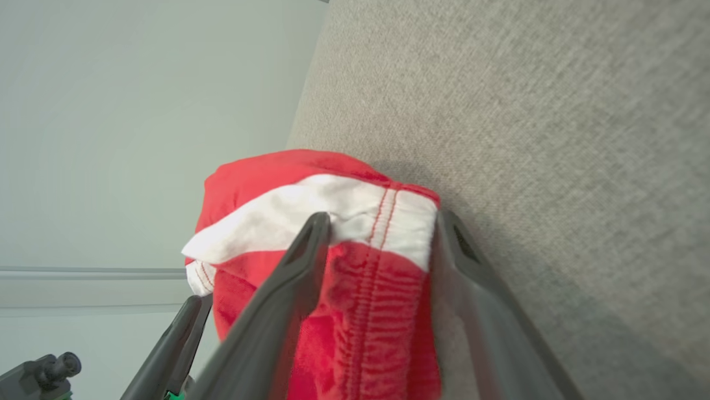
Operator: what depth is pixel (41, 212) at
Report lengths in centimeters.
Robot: 77.1 cm
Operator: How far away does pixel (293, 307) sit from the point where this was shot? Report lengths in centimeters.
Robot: 7.5 cm
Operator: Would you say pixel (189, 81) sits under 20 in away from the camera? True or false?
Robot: False
